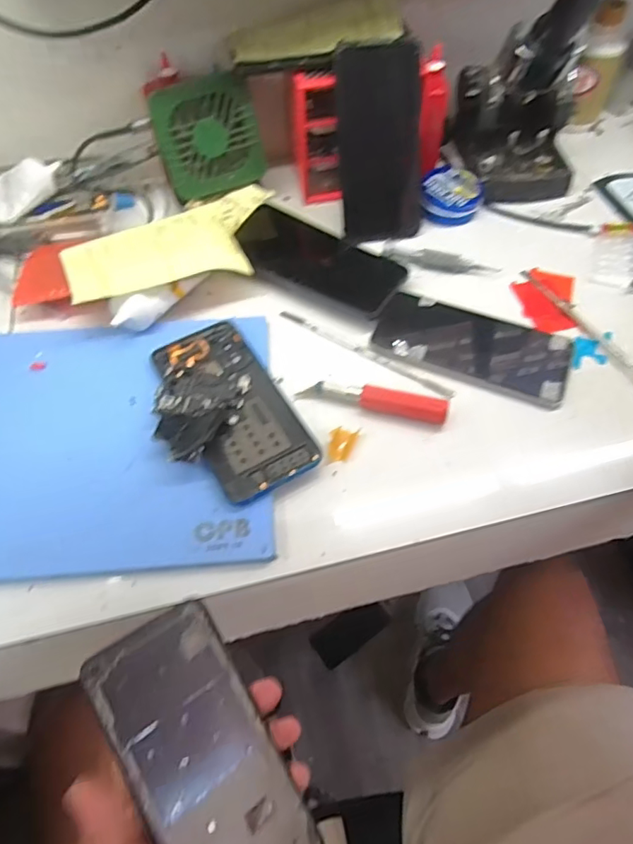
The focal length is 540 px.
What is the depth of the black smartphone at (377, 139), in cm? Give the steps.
Edges: (376, 43), (382, 239)
Actual span parallel to the image plane ≈ 18.4 cm
Span in pixels = √((382 - 376)² + (239 - 43)²) = 196 px
Distance = focal length × actual span / span in pixels = 540 × 18.4 / 196 = 50.7 cm
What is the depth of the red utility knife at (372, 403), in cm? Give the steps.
Edges: (298, 391), (446, 420)
Actual span parallel to the image plane ≈ 11.7 cm
Span in pixels = √((446 - 298)² + (420 - 391)²) = 151 px
Distance = focal length × actual span / span in pixels = 540 × 11.7 / 151 = 41.8 cm
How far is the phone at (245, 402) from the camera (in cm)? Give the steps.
Edges: (168, 343), (271, 491)
Actual span parallel to the image plane ≈ 13.8 cm
Span in pixels = √((271 - 168)² + (491 - 343)²) = 180 px
Distance = focal length × actual span / span in pixels = 540 × 13.8 / 180 = 41.4 cm
